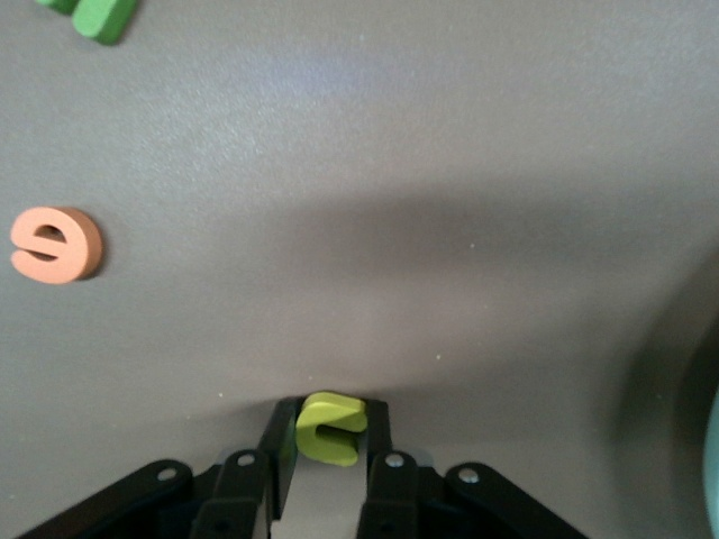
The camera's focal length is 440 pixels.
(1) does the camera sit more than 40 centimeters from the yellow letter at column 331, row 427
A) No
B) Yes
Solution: A
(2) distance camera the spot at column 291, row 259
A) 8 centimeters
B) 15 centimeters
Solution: B
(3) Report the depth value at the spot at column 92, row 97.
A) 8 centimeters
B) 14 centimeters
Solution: B
